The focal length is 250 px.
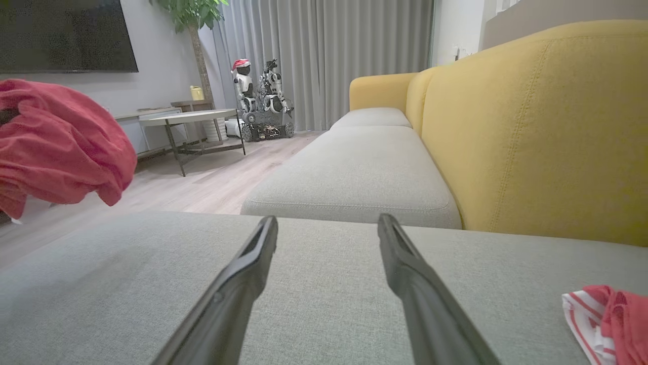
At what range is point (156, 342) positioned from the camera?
232 millimetres

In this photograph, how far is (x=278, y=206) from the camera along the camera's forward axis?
628 mm

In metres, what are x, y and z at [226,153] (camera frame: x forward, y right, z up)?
(2.723, -1.068, 0.536)

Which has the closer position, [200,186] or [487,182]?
[487,182]

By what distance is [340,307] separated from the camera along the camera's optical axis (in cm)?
25.3

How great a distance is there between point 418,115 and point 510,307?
148.1 cm

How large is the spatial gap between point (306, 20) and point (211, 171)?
2.511 meters

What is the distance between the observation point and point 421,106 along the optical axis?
147.5cm

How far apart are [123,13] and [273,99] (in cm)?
167.8

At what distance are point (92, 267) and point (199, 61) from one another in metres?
3.615

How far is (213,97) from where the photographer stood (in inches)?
136.99

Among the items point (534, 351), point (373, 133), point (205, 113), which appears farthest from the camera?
point (205, 113)

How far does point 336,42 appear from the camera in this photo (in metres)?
3.280

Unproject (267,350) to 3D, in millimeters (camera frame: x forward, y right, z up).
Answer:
(217, -50, -129)

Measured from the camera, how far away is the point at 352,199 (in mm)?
598

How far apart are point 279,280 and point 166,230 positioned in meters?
0.281

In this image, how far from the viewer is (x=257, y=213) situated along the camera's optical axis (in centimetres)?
63.5

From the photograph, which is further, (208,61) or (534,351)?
(208,61)

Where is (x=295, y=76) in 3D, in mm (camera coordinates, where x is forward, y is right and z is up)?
(3558, -415, 1811)

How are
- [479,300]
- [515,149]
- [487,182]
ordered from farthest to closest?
[487,182]
[515,149]
[479,300]

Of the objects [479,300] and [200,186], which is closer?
[479,300]

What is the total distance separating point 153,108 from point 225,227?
9.712ft

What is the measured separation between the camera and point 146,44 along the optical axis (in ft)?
8.341
